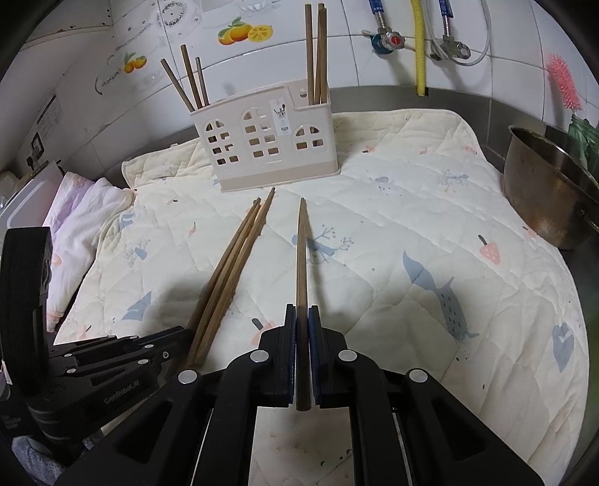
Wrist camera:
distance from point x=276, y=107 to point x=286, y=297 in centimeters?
23.0 centimetres
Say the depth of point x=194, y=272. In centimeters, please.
23.4 centimetres
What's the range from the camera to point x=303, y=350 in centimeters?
10.7 centimetres
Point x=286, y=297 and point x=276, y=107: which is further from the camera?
Point x=276, y=107
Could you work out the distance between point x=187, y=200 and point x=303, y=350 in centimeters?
35.5 centimetres
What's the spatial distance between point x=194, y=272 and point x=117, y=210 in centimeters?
34.0 centimetres
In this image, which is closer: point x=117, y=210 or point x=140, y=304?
Point x=140, y=304
